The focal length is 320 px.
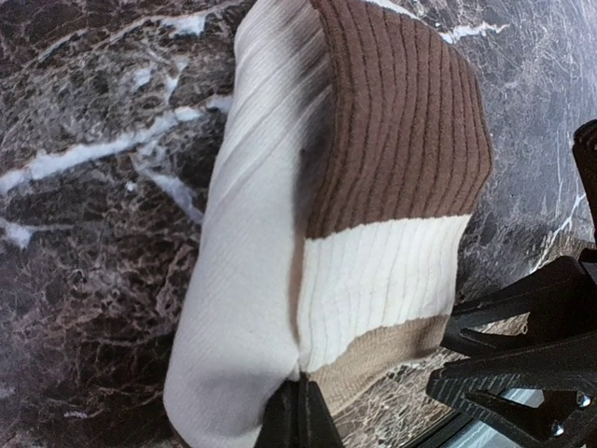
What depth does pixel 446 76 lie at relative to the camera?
7.9cm

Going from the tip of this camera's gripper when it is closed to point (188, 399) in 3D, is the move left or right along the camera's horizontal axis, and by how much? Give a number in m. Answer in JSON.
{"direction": "left", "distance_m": 0.028}

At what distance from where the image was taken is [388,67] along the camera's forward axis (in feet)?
0.236

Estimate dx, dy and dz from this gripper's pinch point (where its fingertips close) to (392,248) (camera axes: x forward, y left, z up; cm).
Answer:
(0.0, -2.8, 4.5)

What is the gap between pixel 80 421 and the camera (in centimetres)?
7.7

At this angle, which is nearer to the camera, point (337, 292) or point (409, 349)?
point (337, 292)

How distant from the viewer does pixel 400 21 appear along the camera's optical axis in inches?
2.84

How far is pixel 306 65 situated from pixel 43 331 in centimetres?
10.1

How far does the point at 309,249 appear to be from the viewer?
76 mm

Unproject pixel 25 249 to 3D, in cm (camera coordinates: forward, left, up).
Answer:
(6.4, 6.9, -0.6)

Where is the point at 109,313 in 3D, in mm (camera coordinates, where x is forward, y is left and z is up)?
(77, 50, -24)

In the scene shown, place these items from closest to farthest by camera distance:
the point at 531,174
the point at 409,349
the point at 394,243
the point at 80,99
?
the point at 80,99 → the point at 394,243 → the point at 409,349 → the point at 531,174

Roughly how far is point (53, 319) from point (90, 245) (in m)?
0.026

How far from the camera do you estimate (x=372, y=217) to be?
0.268ft

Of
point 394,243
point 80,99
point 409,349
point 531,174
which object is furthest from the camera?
point 531,174

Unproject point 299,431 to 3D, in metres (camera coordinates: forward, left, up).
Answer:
(0.064, -0.002, -0.048)

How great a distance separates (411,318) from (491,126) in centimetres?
10.2

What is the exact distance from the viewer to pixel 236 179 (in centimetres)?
7.2

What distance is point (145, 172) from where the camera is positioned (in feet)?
0.245

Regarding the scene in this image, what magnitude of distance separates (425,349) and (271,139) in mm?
107

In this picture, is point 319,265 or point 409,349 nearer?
point 319,265

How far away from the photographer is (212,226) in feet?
0.239

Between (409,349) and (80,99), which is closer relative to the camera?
(80,99)

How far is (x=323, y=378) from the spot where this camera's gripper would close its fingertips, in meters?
0.009

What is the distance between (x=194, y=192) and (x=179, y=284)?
0.026 metres

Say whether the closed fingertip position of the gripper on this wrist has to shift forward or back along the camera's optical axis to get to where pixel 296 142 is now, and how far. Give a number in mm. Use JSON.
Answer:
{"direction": "back", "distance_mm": 18}
